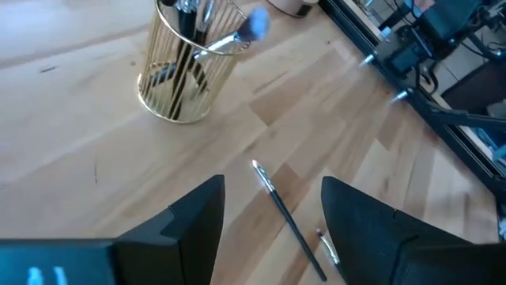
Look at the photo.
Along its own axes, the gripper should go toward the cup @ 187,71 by 65 mm left and 41 mm up.
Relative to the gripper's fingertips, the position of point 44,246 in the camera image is lower.
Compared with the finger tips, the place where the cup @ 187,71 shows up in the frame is higher.
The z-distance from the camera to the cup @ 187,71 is 207 mm.
